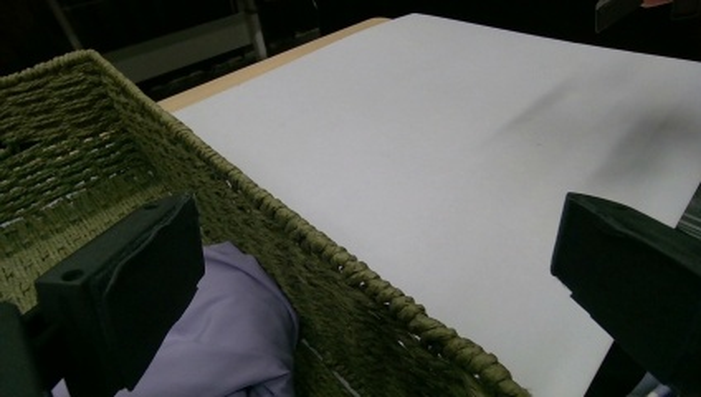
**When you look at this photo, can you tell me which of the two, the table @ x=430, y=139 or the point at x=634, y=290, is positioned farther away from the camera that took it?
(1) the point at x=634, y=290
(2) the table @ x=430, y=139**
(2) the table @ x=430, y=139

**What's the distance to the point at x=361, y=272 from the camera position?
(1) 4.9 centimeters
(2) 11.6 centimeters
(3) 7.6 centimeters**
(2) 11.6 centimeters

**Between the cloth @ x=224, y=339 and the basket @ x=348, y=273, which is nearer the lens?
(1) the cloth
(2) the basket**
(2) the basket

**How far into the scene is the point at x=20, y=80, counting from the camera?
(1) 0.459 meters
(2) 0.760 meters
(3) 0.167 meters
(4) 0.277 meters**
(4) 0.277 meters

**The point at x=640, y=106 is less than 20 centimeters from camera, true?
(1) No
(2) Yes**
(1) No

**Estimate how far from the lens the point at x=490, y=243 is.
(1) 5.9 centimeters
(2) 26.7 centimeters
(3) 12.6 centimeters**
(2) 26.7 centimeters

